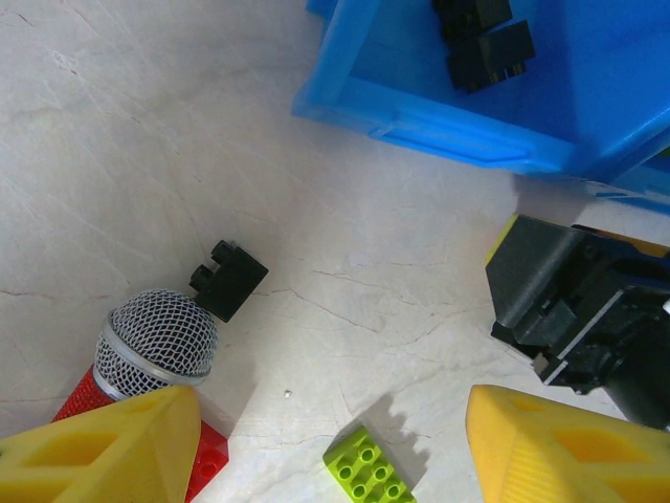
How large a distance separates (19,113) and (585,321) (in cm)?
25.9

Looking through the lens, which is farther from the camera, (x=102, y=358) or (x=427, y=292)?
(x=427, y=292)

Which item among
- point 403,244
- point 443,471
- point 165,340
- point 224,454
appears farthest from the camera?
point 443,471

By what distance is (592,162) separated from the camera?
0.643ft

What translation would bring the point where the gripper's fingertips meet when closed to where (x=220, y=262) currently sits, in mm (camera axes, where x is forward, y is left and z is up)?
(99, 51, 31)

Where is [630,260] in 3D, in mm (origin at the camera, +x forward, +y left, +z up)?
(162, -121, -3)

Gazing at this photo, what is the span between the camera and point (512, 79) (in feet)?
0.810

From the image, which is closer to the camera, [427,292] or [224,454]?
[224,454]

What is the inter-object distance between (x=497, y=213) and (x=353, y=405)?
0.491ft

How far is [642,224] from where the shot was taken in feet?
0.970

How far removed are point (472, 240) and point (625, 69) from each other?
114 mm

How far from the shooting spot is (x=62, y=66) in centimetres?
18.6

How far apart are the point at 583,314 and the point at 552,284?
0.074ft

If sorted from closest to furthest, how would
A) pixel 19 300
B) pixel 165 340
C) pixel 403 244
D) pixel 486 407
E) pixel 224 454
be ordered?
pixel 486 407 → pixel 165 340 → pixel 19 300 → pixel 224 454 → pixel 403 244

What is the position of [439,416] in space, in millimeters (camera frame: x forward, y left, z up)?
(266, -72, -106)

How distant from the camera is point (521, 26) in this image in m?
0.207

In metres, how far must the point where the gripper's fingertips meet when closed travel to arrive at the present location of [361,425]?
0.174

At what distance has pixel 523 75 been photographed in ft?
0.814

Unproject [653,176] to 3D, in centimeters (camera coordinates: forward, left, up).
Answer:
(21.9, -17.5, 4.1)

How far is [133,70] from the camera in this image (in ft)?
0.637

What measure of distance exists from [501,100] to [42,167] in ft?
0.819

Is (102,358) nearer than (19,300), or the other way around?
(102,358)

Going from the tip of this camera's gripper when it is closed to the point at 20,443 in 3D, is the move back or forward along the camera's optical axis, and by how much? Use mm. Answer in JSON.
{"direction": "back", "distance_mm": 27}

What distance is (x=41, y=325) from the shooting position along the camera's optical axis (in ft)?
0.642

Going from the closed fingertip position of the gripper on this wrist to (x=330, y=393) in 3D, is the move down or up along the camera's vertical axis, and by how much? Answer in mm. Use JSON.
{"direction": "down", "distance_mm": 48}

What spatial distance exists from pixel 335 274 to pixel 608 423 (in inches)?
6.76

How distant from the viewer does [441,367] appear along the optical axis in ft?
0.860
